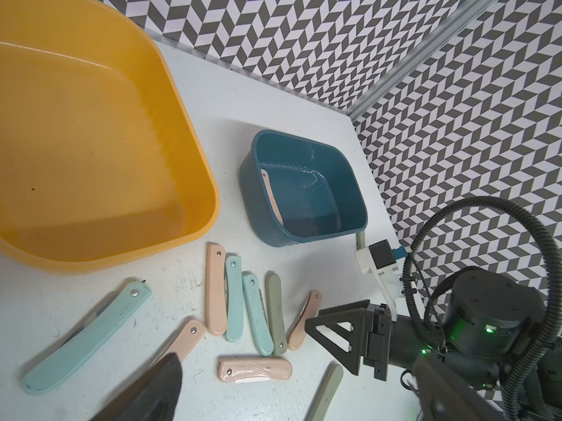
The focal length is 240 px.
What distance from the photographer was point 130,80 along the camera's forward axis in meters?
0.301

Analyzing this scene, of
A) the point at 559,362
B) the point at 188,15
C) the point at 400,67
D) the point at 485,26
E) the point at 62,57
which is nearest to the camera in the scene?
the point at 559,362

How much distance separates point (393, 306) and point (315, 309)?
12.6 centimetres

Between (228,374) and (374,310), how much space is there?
17.9 centimetres

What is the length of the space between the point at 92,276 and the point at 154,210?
0.272ft

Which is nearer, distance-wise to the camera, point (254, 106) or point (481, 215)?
point (254, 106)

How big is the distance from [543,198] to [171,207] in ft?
2.431

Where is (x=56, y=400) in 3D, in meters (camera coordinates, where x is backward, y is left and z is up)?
(-0.176, 0.172, -0.137)

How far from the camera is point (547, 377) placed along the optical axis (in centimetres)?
19.8

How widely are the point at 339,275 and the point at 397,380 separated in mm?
224

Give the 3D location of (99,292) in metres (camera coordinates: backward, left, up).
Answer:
(-0.216, 0.168, -0.072)

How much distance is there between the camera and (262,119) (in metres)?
0.461

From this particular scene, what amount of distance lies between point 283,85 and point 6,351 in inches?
23.36

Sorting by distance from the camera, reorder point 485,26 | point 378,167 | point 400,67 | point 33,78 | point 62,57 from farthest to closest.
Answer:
1. point 378,167
2. point 400,67
3. point 485,26
4. point 62,57
5. point 33,78

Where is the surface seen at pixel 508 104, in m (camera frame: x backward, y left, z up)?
(-0.537, -0.513, 0.224)

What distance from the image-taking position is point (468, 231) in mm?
615

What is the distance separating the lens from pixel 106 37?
267mm

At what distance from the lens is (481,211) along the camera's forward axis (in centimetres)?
59.1

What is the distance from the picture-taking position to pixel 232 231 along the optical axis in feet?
1.085

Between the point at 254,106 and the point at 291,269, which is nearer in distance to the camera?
the point at 291,269

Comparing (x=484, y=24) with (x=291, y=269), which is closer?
(x=291, y=269)

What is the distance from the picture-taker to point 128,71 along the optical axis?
0.969 ft

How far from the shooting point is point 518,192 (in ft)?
1.766
